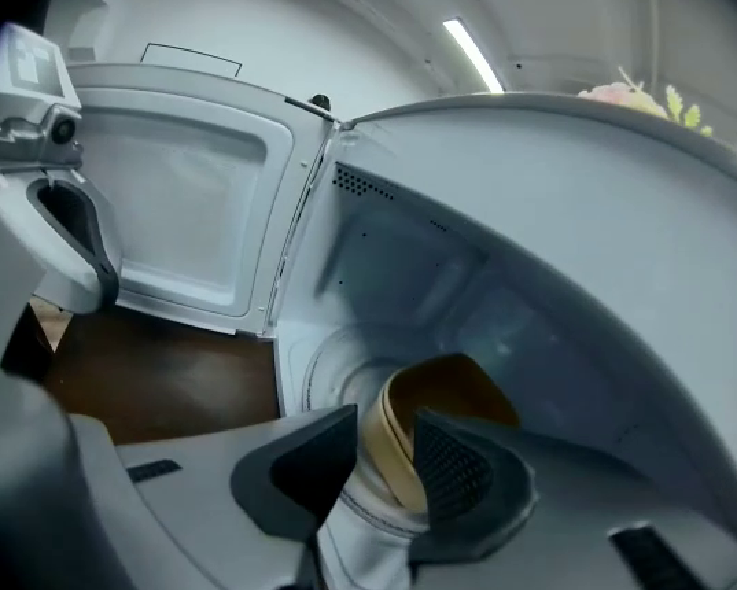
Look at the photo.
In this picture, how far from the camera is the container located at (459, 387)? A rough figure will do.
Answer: 232 mm.
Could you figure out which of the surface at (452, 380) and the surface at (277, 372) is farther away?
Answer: The surface at (452, 380).
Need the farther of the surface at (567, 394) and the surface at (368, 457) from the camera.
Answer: The surface at (567, 394).
